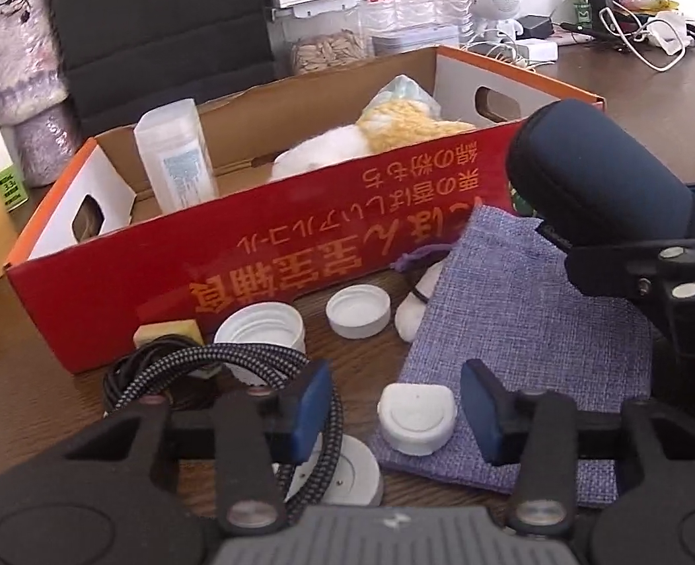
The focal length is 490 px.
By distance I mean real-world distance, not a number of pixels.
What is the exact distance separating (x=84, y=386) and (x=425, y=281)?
0.187m

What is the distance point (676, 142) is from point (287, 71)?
46.3 centimetres

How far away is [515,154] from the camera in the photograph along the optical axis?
6.28 inches

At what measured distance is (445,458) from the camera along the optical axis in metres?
0.162

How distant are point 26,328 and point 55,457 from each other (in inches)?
10.86

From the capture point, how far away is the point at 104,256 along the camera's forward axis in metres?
0.206

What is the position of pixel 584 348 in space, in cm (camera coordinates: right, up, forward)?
(9.4, -2.8, 18.0)

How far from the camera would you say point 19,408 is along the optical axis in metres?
0.226

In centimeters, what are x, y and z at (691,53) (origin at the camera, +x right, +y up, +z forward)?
(56.3, 37.5, 60.4)

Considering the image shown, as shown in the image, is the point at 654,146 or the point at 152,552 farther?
the point at 654,146

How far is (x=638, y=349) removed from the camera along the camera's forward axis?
175 millimetres

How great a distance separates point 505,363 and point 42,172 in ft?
1.991

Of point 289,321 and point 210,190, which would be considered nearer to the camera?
point 289,321

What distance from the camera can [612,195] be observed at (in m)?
0.145

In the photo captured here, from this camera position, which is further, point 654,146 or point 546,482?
point 654,146

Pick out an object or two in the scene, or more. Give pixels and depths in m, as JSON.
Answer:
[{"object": "small white plastic cap", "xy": [417, 417], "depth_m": 0.168}]

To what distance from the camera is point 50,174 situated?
1.794 feet

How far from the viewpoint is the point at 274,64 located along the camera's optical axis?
0.556 m
